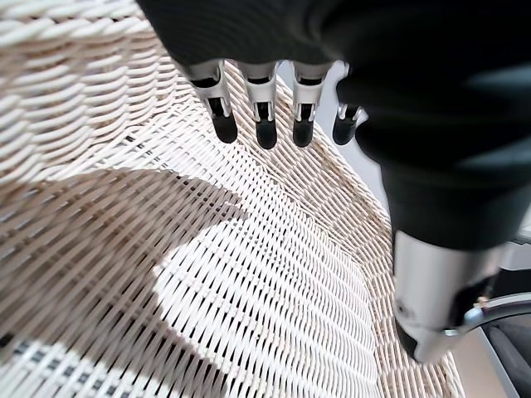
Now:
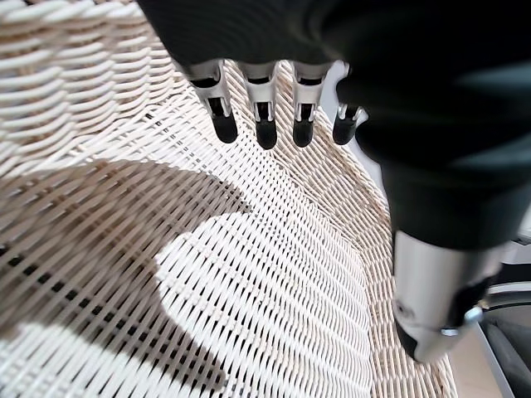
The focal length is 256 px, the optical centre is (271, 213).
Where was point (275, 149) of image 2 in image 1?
[268, 164]
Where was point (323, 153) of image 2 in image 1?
[319, 166]
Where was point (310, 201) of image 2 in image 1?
[307, 216]
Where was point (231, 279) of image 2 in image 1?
[227, 313]
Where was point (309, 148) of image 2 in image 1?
[303, 160]
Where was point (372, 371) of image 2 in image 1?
[382, 396]
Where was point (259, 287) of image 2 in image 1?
[257, 318]
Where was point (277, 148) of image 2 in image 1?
[270, 163]
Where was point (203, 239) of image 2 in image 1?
[194, 271]
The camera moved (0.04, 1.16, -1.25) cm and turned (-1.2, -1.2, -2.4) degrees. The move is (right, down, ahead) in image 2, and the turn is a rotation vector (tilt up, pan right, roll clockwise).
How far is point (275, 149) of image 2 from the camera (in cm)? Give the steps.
Same point in image 1: (268, 164)
Lens distortion: small
With the camera's turn undone = (268, 164) rotated by (1.2, 1.2, 2.4) degrees = (276, 158)
Disparity in y = 158 - 149 = 9 px, too small to triangulate
Depth by eye ~ 25.7 cm
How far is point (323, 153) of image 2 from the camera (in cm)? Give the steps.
Same point in image 1: (319, 166)
Lens distortion: small
With the camera's turn undone = (319, 166) rotated by (1.2, 1.2, 2.4) degrees = (327, 162)
Disparity in y = 162 - 153 = 9 px, too small to triangulate
Depth by eye ~ 25.9 cm
